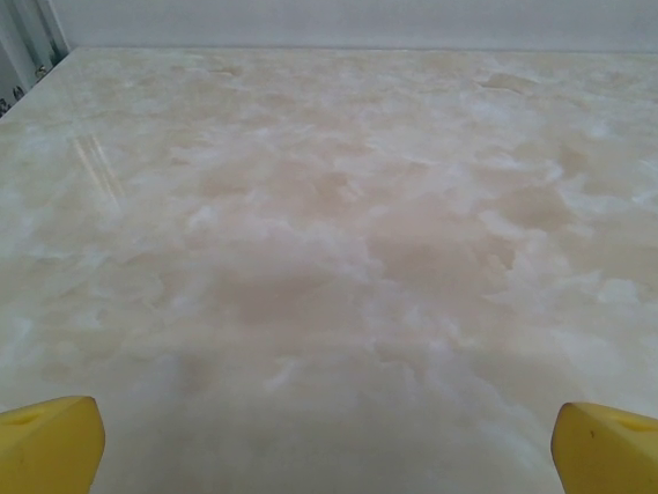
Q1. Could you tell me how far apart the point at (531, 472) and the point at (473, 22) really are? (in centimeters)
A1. ~37.6 centimetres

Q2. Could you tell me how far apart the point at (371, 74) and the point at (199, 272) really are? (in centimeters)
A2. ~22.4 centimetres

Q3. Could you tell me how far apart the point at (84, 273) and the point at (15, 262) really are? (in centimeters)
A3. ~3.9 centimetres

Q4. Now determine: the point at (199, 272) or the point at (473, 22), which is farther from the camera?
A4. The point at (473, 22)

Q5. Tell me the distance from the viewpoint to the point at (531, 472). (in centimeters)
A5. ~15.0 centimetres

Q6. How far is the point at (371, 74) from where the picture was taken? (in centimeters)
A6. ~35.6 centimetres

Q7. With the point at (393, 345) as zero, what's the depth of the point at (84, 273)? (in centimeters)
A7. ~2.9 centimetres

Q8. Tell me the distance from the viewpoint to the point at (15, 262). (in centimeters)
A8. ~22.2 centimetres

